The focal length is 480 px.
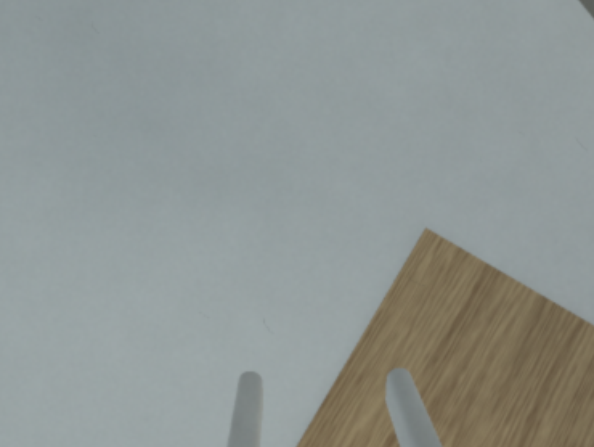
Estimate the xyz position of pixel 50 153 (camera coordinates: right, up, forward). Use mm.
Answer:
(-151, 41, 301)

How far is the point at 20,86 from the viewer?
1.035 feet

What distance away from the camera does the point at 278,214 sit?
29.1 centimetres

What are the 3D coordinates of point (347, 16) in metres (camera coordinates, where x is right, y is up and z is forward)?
(0.033, 0.133, 0.336)

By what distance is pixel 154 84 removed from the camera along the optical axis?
31.7cm

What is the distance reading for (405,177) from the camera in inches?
11.82

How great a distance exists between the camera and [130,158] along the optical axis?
11.86 inches

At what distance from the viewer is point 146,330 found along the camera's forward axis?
268 mm

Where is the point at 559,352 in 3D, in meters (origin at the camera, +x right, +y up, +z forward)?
(0.149, -0.074, 0.267)

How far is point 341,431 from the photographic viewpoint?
25.1 centimetres

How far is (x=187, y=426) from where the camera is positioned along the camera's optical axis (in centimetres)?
25.2

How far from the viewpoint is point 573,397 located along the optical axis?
25.9 cm
